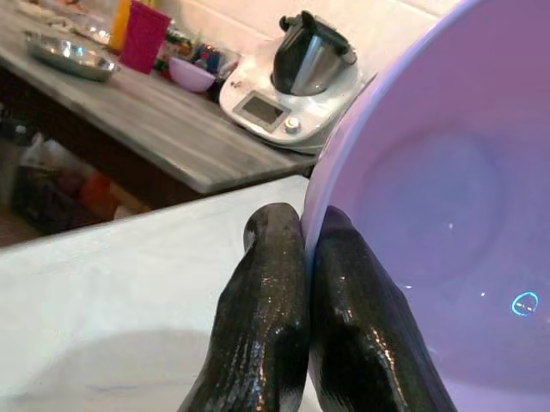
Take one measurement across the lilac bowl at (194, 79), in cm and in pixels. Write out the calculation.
Real size ≈ 13.0 cm
Edges: (170, 67), (209, 87)
Size in the image = √((209 − 170)² + (87 − 67)²) = 44 px
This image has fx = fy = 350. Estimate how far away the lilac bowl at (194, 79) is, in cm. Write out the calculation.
Depth = focal length × real size ÷ size in the image = 350 × 13.0 ÷ 44 = 103.4 cm
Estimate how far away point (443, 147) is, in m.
0.125
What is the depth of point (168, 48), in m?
1.035
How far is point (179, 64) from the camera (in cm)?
100.4
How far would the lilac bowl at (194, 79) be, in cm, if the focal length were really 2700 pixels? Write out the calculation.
Depth = focal length × real size ÷ size in the image = 2700 × 13.0 ÷ 44 = 797.7 cm
